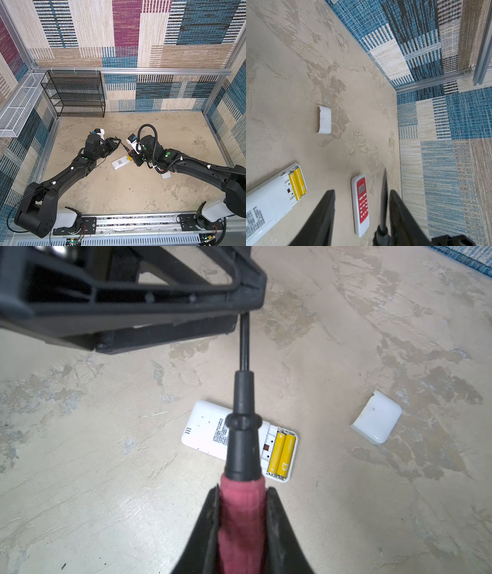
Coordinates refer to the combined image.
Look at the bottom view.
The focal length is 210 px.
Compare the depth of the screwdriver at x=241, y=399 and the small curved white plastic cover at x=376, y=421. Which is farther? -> The small curved white plastic cover.
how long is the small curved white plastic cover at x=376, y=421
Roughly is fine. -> My estimate is 2 inches.
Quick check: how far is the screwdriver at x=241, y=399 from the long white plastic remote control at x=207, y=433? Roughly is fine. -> Straight line: 6 inches.
